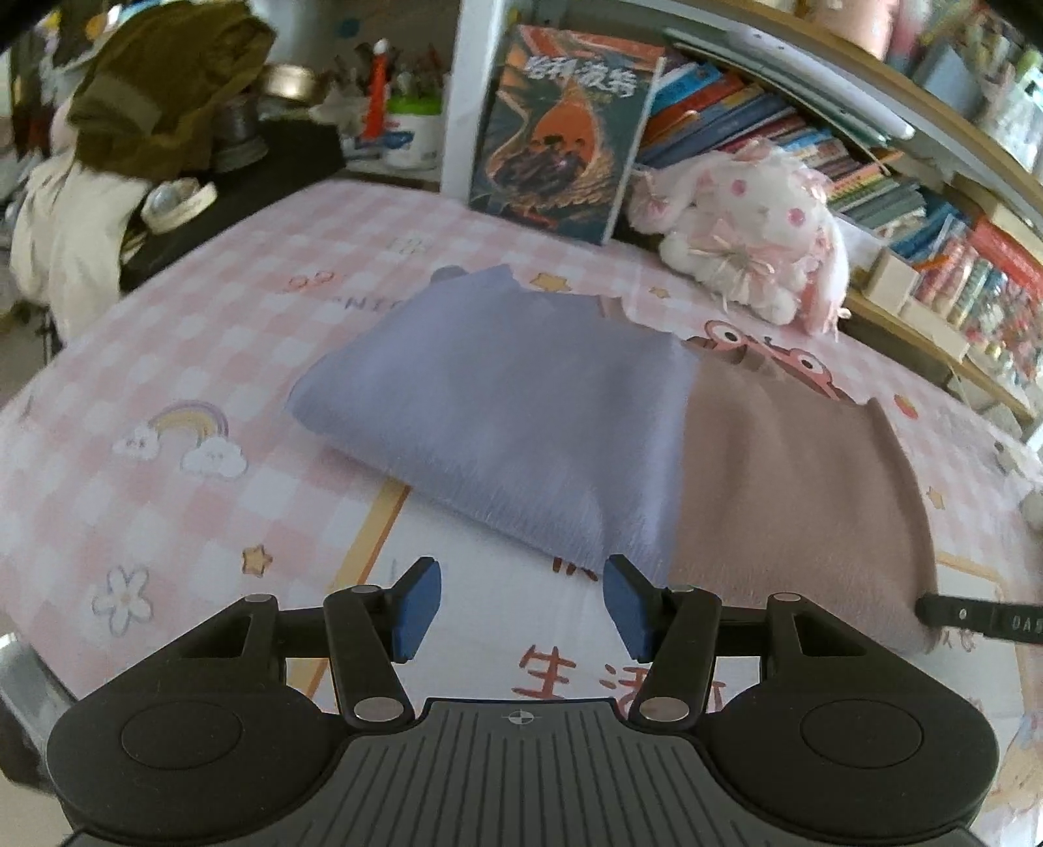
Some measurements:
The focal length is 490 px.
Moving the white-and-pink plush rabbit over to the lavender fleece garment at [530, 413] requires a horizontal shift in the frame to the left.
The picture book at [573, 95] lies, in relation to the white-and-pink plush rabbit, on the left side of it in the image.
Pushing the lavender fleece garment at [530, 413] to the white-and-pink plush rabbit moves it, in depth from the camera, farther
